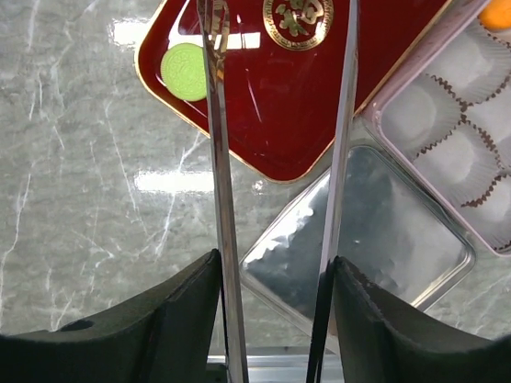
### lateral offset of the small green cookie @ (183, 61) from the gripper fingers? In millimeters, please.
Left by 82 mm.

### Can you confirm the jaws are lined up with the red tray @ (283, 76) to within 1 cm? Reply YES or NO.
NO.

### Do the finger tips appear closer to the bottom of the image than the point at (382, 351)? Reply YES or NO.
NO.

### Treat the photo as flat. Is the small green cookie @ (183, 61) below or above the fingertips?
Above.

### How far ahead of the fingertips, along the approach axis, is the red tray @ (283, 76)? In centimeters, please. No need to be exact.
About 20 cm.

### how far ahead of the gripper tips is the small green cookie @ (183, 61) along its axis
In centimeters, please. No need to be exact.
About 20 cm.

